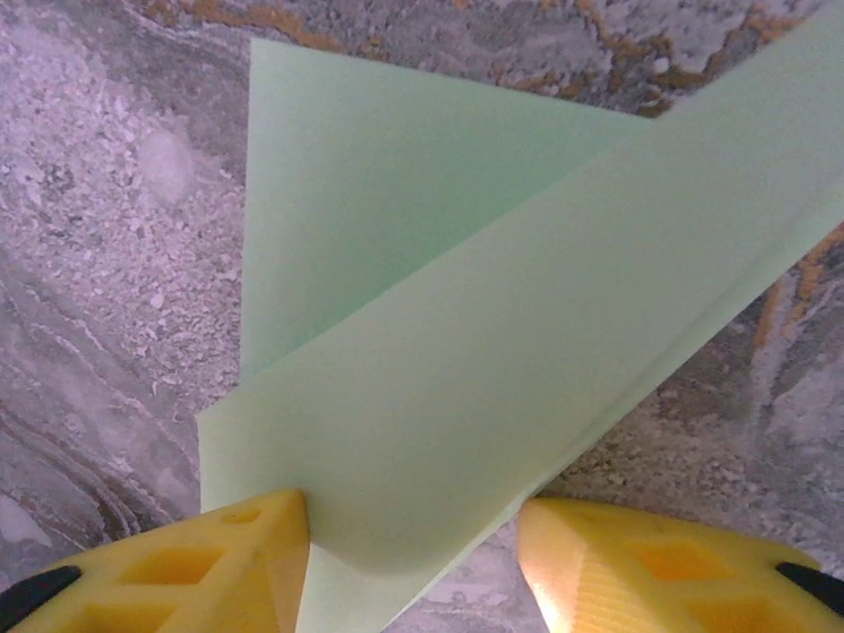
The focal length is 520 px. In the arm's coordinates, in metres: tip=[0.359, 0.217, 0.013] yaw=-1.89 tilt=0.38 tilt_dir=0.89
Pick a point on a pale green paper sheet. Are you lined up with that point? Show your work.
Pale green paper sheet: pixel (431, 408)
Going straight down, the gripper lands at: (429, 512)
Offset right in the picture ≈ 0.002 m
Offset up in the picture ≈ 0.023 m
Picture right, in the arm's axes = (cos(yaw), sin(yaw)) = (cos(-1.89), sin(-1.89)) = (-0.314, -0.949)
Picture up, in the arm's axes = (-sin(yaw), cos(yaw)) = (0.949, -0.314)
Move = offset right * picture right + offset up * picture up = 0.002 * (-0.314, -0.949) + 0.023 * (0.949, -0.314) = (0.021, -0.009) m
New position = tip + move = (0.359, 0.217) + (0.021, -0.009) = (0.380, 0.208) m
Distance to move = sqrt(0.021^2 + (-0.009)^2) = 0.023 m
Lined up (within 0.02 m)? 0.023 >= 0.02, so no
